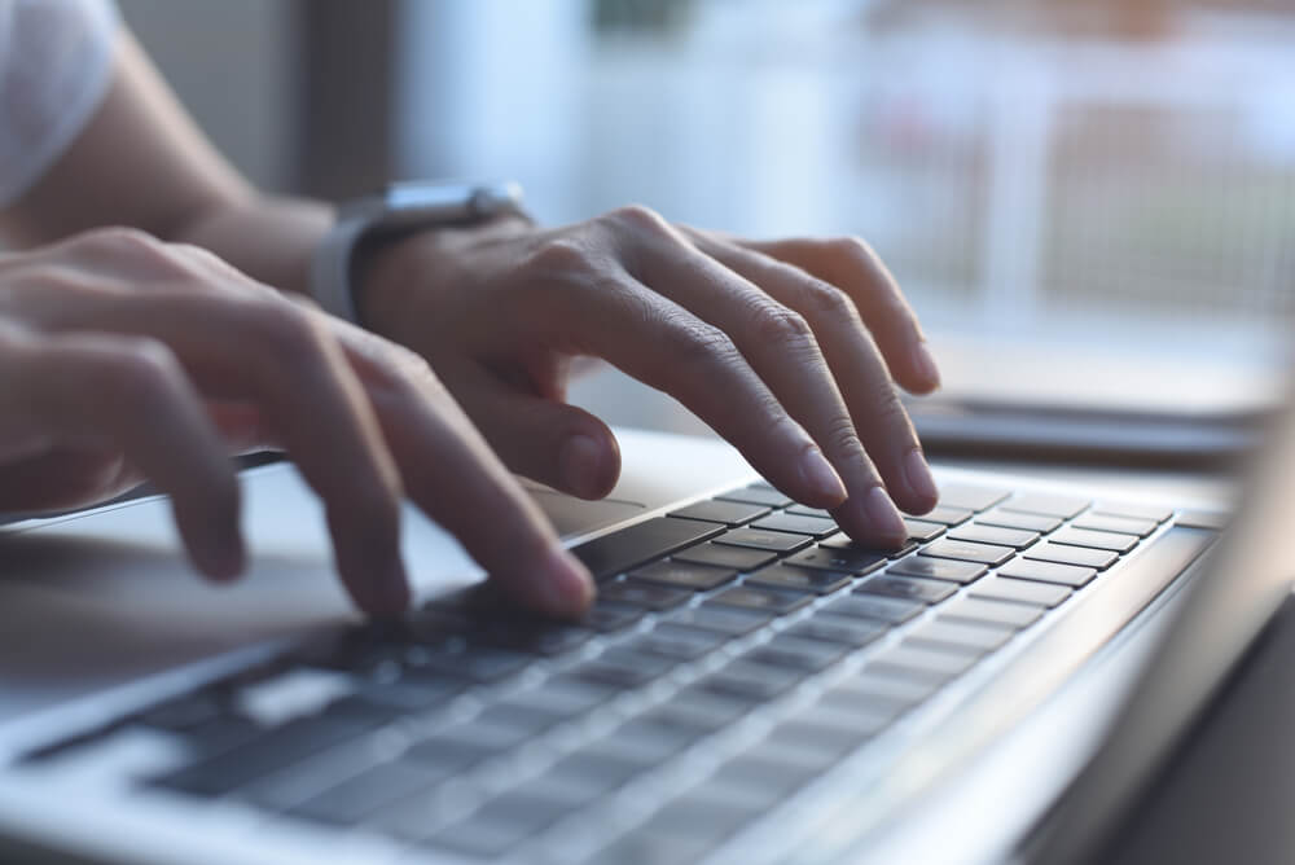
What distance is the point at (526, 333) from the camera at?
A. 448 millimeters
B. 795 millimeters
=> A
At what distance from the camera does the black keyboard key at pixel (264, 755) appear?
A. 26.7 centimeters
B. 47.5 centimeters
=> A
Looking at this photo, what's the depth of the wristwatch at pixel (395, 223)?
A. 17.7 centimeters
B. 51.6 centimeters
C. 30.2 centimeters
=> B
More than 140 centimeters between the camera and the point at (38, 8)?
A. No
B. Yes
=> A
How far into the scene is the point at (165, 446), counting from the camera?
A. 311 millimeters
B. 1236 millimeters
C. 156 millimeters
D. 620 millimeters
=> A
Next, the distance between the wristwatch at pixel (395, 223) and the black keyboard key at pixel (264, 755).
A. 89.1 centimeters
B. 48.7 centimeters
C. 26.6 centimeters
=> C
